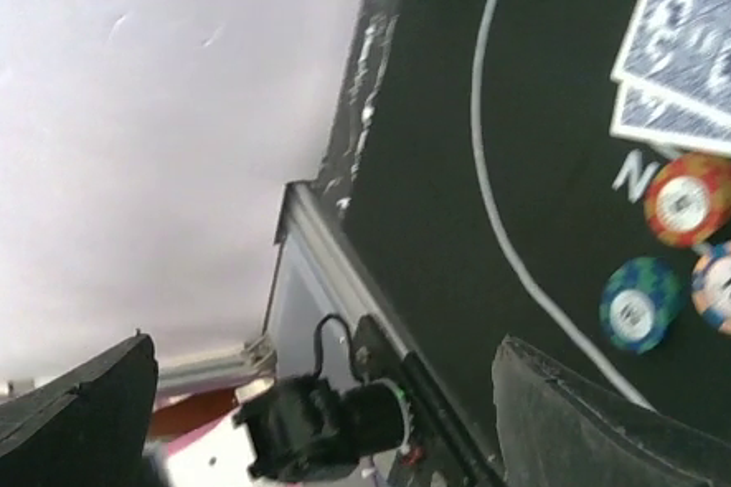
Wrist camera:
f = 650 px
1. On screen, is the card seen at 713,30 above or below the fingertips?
above
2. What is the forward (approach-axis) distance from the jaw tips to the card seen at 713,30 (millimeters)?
197
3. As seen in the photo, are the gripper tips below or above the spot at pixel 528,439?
above
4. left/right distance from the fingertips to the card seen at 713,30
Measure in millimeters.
182 right
